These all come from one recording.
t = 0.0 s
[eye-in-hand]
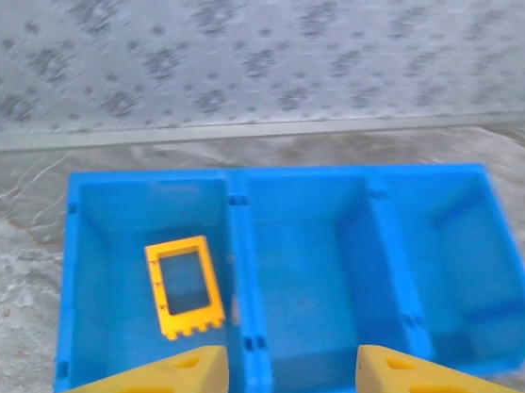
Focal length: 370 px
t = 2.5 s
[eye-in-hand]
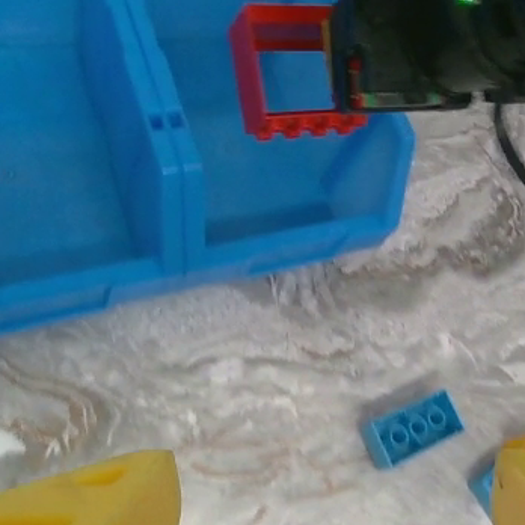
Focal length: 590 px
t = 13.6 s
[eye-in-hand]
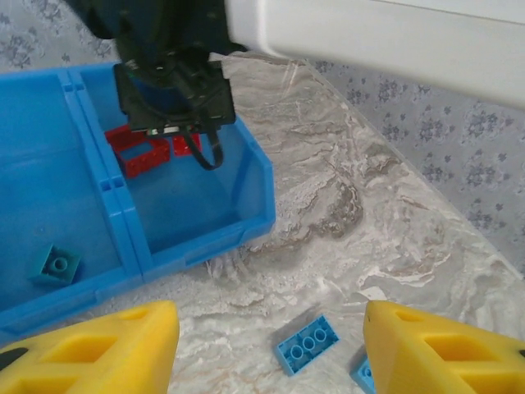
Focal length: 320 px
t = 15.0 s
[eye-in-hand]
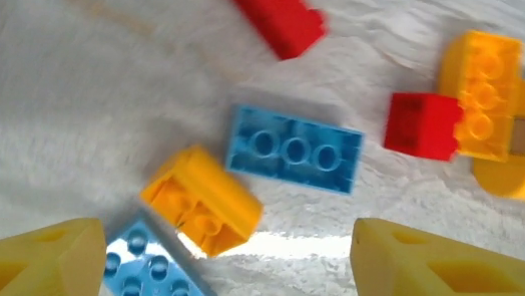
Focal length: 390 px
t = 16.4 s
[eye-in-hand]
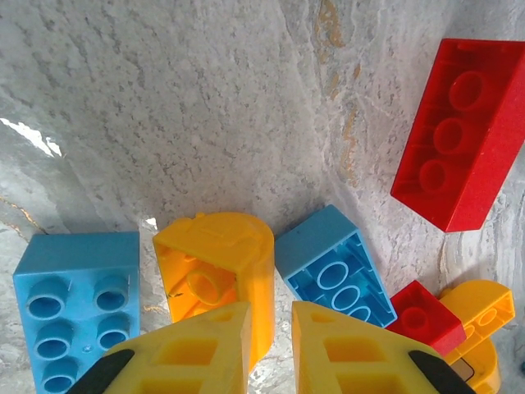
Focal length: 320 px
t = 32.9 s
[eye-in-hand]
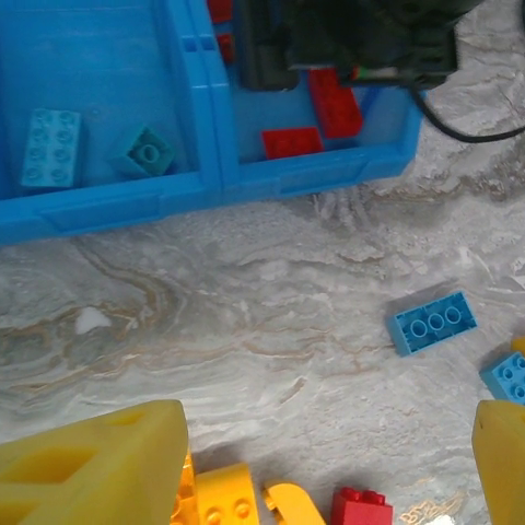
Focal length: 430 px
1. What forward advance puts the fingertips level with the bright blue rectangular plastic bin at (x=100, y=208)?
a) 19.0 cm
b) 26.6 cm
a)
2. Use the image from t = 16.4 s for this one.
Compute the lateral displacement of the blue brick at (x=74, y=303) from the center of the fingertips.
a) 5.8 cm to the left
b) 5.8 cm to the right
a)
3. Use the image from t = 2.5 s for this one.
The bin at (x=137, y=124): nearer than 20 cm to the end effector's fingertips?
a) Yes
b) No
b)
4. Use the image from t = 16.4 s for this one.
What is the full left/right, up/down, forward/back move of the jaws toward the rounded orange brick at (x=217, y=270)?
1.5 cm to the left, 1.2 cm up, 0.6 cm forward
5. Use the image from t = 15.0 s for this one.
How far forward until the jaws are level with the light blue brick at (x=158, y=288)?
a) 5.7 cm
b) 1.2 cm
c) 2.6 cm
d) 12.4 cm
a)
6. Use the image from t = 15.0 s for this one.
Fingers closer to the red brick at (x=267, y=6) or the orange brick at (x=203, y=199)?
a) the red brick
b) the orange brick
b)
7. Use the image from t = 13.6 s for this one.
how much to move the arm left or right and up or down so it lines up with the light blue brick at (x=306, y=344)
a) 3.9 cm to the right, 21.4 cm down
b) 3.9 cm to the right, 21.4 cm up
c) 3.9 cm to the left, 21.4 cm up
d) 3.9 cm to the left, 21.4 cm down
a)
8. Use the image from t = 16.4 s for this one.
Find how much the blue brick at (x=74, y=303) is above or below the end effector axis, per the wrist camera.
0.3 cm up
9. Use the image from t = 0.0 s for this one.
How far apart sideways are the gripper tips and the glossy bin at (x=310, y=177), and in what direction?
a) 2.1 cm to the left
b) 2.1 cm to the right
b)
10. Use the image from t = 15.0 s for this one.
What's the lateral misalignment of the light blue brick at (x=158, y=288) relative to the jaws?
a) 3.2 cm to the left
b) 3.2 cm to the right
a)
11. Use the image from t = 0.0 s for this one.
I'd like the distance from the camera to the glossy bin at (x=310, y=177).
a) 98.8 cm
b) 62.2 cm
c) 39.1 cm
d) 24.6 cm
c)
